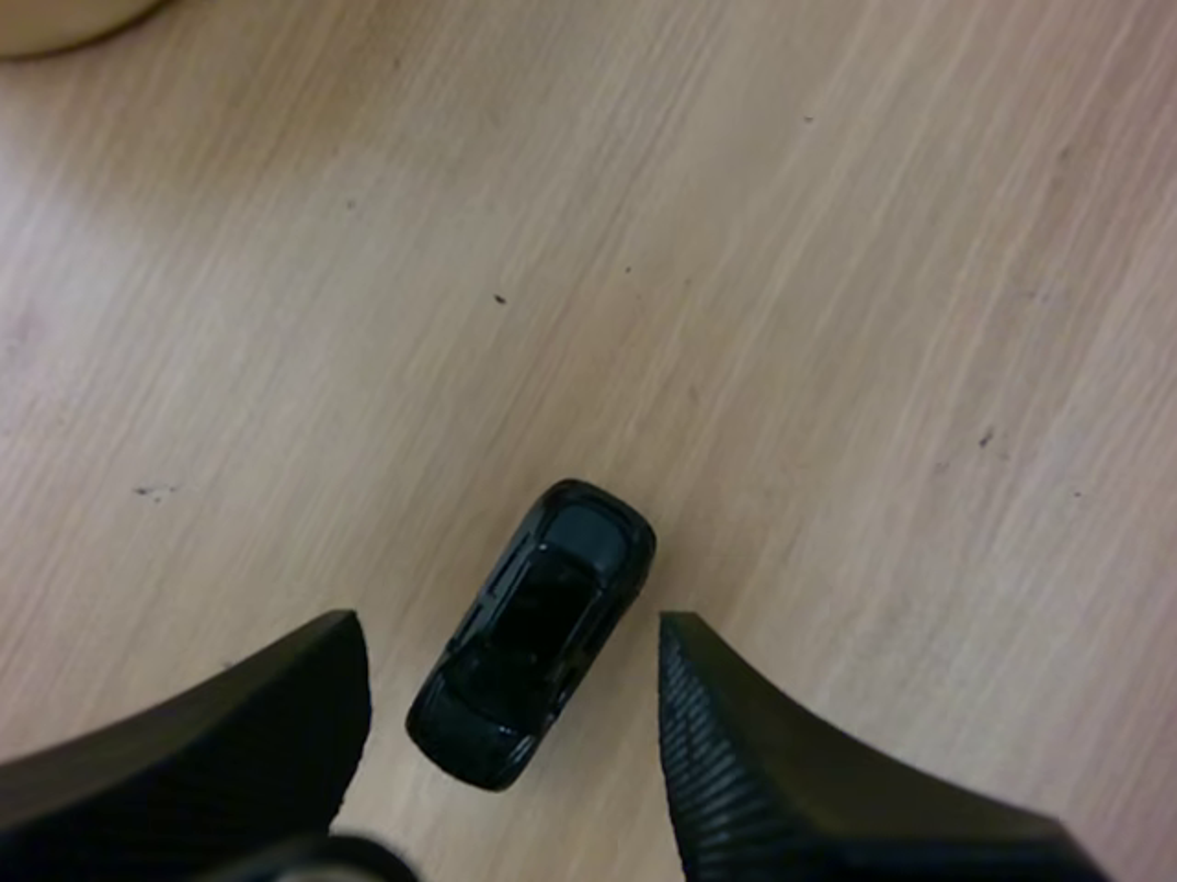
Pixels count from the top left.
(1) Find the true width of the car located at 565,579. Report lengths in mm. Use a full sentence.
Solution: The car located at 565,579 is approximately 27 millimeters in width.
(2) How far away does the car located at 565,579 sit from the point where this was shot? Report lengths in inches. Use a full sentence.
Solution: The estimated depth of the car located at 565,579 from the camera is 5.6 inches.
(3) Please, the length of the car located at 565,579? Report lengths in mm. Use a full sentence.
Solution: The real-world length of the car located at 565,579 comes to approximately 67 millimeters.
